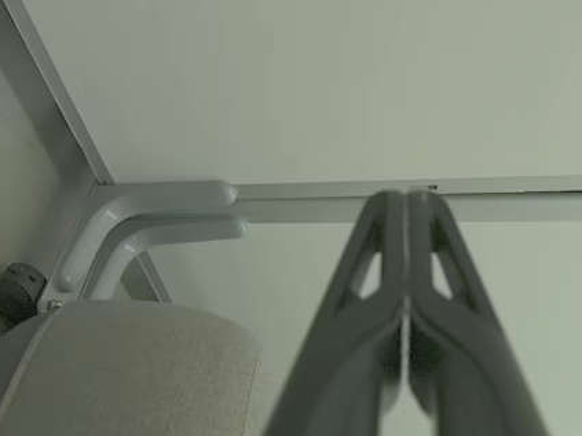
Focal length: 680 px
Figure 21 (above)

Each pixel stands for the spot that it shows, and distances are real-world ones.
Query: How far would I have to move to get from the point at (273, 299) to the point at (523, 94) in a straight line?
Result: ~20.4 inches
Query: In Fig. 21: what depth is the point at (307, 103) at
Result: ~30.1 inches
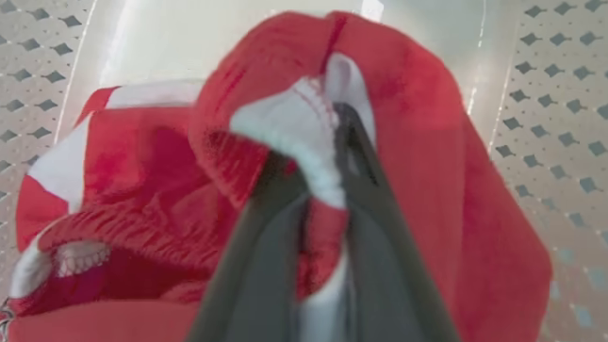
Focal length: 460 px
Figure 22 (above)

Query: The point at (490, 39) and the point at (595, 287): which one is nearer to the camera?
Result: The point at (595, 287)
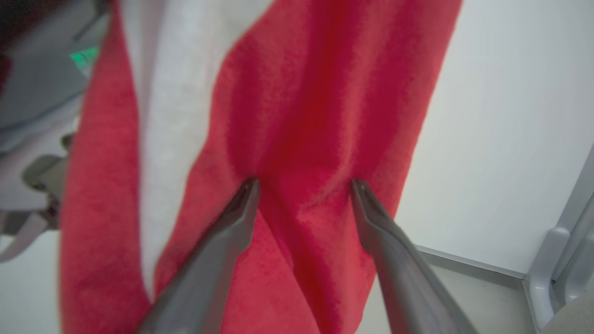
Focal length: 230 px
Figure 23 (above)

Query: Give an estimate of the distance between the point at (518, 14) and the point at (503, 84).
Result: ~4.9 inches
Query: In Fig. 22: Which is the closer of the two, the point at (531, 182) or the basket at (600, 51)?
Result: The basket at (600, 51)
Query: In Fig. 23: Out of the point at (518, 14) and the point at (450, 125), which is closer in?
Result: The point at (518, 14)
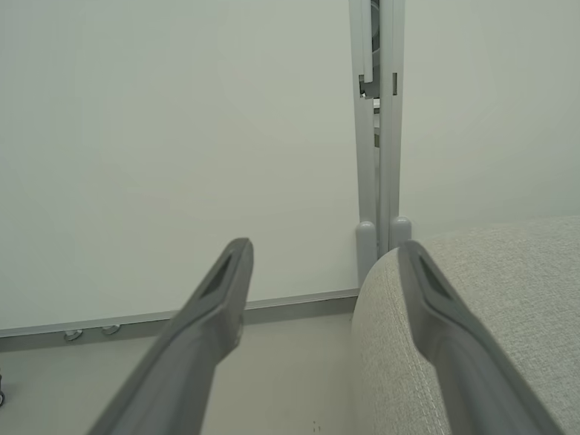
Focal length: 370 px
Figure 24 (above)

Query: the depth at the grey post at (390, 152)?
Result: ~24.9 inches
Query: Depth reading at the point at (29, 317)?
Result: ~30.6 inches
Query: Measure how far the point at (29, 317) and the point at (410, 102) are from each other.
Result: ~34.2 inches
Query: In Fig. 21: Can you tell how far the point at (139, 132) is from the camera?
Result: ~32.9 inches
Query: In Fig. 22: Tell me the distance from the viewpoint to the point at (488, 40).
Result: ~8.1 inches
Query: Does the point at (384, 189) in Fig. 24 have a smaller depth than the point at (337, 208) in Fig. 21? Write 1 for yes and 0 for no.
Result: 1
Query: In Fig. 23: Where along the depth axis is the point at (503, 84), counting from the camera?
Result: ~17.1 inches
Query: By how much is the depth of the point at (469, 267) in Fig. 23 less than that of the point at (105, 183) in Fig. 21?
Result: 10.6 inches
